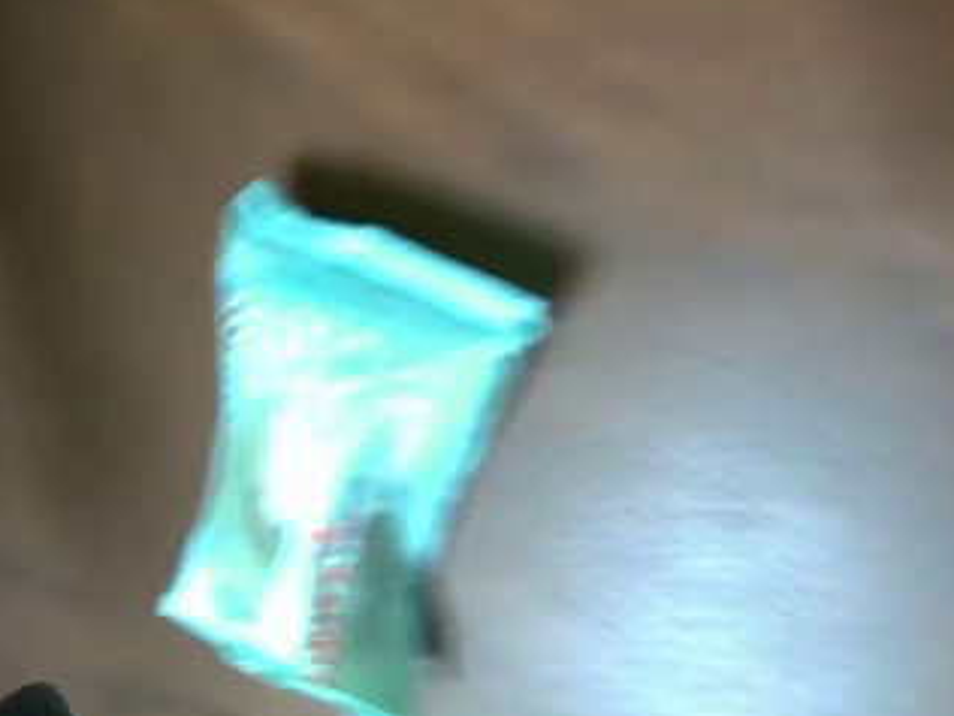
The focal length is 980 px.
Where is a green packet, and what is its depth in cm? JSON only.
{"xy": [375, 339], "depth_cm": 21.3}
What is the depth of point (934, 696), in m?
0.193
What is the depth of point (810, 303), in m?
0.189
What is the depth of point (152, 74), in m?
0.258
